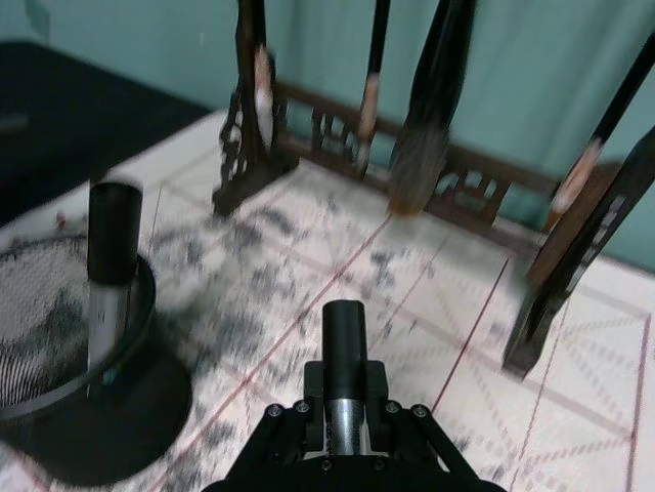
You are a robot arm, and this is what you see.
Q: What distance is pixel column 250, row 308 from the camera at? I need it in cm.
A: About 27.1 centimeters.
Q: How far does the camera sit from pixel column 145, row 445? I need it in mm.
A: About 193 millimeters.
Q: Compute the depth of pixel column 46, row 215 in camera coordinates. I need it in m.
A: About 0.330 meters.
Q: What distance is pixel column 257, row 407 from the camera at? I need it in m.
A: About 0.225 meters.
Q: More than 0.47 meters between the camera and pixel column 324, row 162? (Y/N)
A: N.
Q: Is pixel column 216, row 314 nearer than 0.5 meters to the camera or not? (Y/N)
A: Y.
